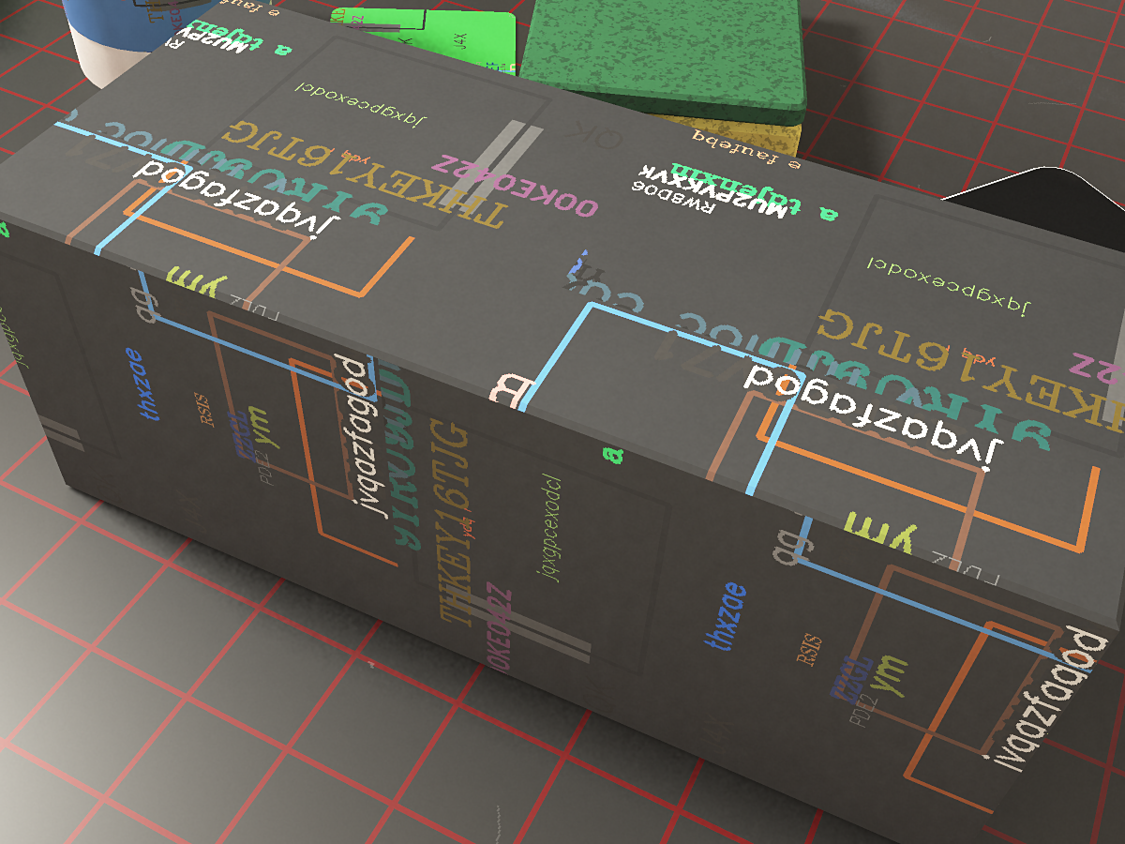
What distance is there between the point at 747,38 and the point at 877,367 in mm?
154

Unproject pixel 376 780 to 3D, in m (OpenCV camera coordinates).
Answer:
(-0.030, 0.058, 0.195)

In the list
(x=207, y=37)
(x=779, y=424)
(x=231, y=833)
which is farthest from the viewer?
(x=207, y=37)

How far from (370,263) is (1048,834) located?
0.458 feet

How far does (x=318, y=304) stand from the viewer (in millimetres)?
170

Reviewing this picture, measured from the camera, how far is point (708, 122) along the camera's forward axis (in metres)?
0.281

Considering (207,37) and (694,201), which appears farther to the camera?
(207,37)

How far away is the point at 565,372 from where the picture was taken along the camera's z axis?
163 millimetres

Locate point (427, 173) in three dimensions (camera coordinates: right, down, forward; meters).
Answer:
(-0.021, -0.039, 0.192)

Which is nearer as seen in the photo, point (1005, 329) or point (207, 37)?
point (1005, 329)

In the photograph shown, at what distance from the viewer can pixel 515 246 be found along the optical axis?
18.0cm

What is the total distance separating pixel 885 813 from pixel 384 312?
4.25 inches

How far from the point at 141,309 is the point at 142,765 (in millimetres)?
74

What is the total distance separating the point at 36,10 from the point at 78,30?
0.157ft

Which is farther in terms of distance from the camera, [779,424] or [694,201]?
[694,201]

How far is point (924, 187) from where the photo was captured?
0.311 metres

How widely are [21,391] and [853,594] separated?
179 millimetres

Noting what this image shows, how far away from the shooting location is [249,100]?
203 millimetres

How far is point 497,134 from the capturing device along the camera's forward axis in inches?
7.86

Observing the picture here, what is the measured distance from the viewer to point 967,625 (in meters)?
0.150

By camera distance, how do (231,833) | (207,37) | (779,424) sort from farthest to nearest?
(207,37) > (231,833) > (779,424)

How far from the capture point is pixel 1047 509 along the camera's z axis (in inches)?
5.91

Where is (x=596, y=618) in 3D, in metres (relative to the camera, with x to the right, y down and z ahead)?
(0.005, 0.030, 0.184)
